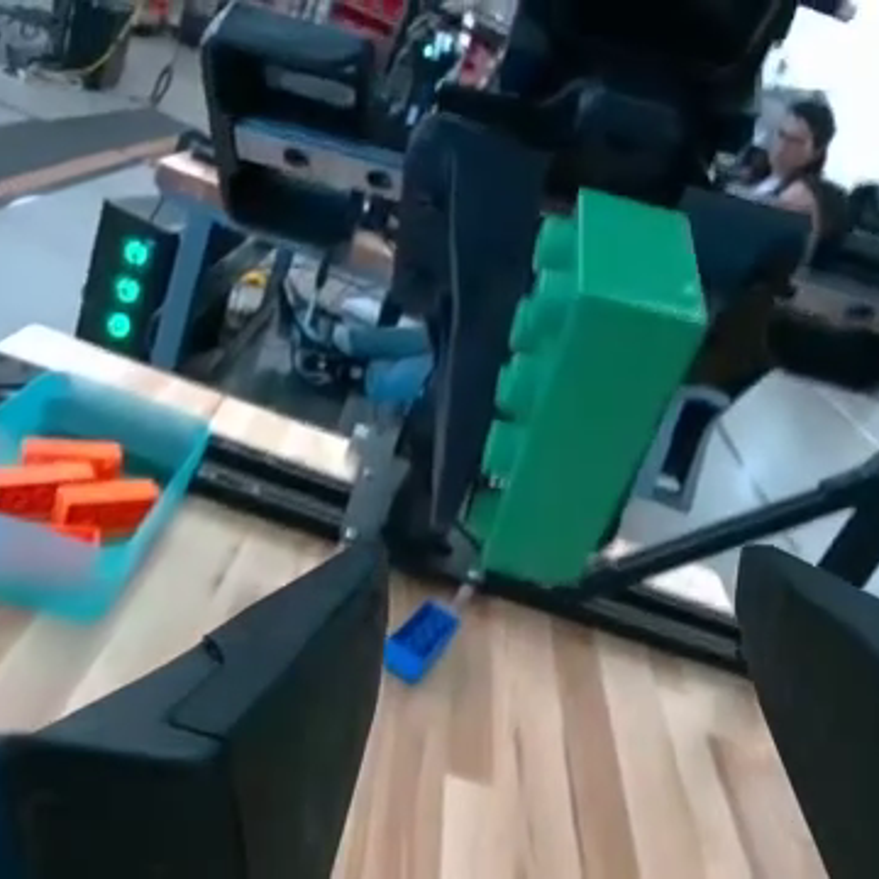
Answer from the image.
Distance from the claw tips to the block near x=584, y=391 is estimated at 3.0cm.
